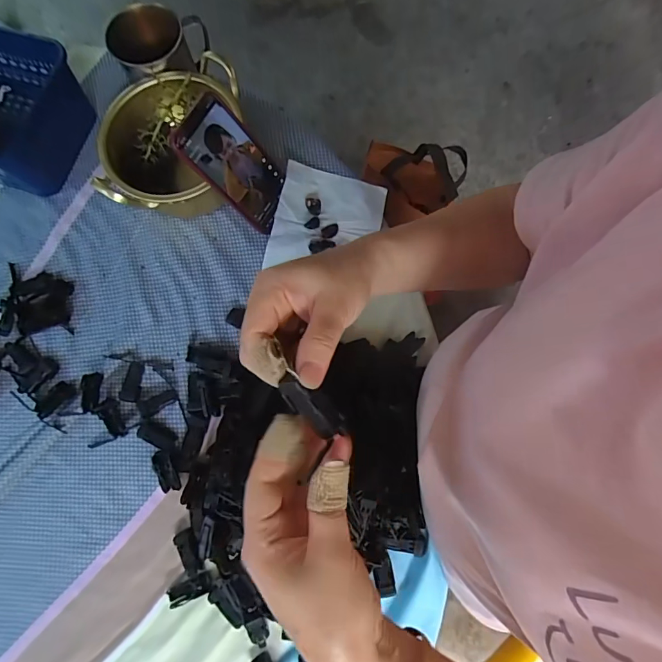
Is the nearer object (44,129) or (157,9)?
(157,9)

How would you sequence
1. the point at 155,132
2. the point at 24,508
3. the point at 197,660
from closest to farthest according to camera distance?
1. the point at 197,660
2. the point at 24,508
3. the point at 155,132

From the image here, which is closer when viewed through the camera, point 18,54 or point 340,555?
point 340,555

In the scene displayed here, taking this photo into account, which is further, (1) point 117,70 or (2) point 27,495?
(1) point 117,70

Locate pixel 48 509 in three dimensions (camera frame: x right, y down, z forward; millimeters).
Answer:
(-330, 208, 499)

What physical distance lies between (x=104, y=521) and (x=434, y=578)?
1.241 feet

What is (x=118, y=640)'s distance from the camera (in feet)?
1.510

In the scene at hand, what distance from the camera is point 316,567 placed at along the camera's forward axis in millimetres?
209

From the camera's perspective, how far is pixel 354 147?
1.554 meters

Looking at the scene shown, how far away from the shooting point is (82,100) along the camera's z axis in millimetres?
592

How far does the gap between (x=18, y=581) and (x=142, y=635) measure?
0.158 m

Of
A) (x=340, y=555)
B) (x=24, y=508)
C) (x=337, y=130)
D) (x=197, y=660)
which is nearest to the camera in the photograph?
(x=340, y=555)

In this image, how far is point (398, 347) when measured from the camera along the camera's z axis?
51.2 centimetres

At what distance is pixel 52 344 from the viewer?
533 millimetres

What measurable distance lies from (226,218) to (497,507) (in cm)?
48.0

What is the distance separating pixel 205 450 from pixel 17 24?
8.420ft

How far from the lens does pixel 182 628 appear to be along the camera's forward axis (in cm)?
45.6

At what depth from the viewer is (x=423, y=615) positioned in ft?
1.504

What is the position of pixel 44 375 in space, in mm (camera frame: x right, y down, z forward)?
(-351, 54, 523)

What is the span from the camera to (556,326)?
223mm

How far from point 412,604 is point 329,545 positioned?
0.323 metres

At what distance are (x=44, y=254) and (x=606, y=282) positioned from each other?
634 millimetres

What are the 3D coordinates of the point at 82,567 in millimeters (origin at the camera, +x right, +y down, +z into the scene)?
(-281, 267, 483)
